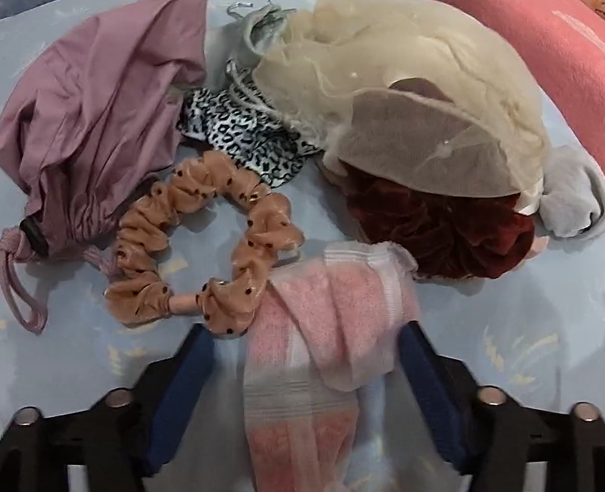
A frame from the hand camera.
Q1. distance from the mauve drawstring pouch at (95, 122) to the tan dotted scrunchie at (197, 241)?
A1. 0.062m

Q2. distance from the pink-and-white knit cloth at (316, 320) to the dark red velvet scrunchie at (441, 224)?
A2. 0.059m

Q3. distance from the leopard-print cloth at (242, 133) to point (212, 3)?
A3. 0.184m

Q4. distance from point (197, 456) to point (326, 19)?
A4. 0.211m

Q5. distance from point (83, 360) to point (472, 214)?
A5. 0.155m

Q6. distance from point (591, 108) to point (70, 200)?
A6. 0.494m

